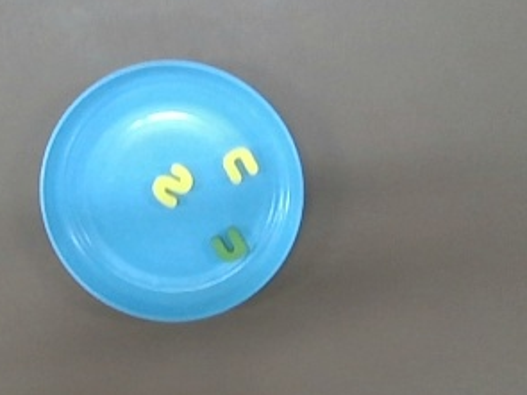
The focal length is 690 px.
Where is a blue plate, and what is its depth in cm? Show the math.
Pixel: (170, 170)
Edge pixels: (40, 191), (302, 191)
Size in the image = 302 - 40 = 262 px
True size ≈ 19.7 cm
Depth = focal length · true size / size in the image = 690 · 19.7 / 262 = 51.9 cm
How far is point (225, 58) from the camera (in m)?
0.521
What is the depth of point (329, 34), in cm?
51.7
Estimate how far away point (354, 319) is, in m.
0.564
